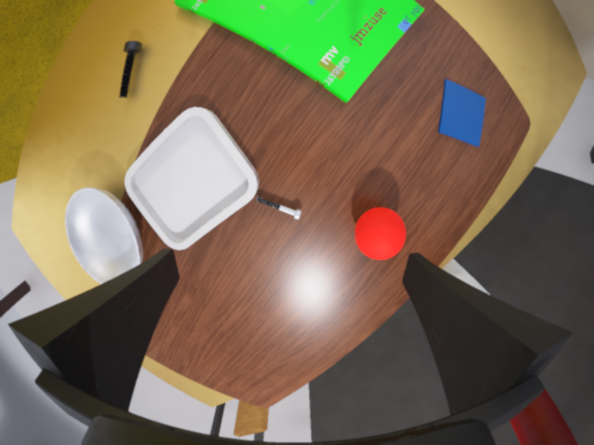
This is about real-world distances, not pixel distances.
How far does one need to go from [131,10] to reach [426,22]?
1.019 ft

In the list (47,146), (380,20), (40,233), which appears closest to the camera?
(380,20)

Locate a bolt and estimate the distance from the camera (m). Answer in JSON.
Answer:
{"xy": [281, 208], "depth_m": 0.215}

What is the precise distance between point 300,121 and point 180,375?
0.438 m

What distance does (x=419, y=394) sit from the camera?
0.389 m

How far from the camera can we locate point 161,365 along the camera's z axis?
32.4cm

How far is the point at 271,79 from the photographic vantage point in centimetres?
18.2

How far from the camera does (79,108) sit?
0.179 metres

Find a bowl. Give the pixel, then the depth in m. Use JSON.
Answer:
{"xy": [102, 234], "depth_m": 0.229}

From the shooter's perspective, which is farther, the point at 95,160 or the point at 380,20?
the point at 95,160

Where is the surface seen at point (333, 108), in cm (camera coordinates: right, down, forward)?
(3.2, -10.0, 19.2)

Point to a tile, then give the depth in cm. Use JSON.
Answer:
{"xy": [461, 113], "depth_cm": 18.6}

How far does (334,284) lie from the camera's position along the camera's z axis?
0.255 m

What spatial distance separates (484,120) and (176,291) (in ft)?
1.335

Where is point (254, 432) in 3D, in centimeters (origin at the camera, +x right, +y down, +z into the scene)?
(-26.4, 131.2, 108.4)

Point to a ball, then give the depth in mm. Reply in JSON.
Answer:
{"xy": [380, 233], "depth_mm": 186}

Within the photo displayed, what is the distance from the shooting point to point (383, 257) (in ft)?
0.642

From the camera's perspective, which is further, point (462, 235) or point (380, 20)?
point (462, 235)

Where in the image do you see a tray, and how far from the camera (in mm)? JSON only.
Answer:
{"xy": [190, 178], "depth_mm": 210}

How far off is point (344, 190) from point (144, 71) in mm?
235

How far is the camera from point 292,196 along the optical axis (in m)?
0.220

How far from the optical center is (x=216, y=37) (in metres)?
0.165
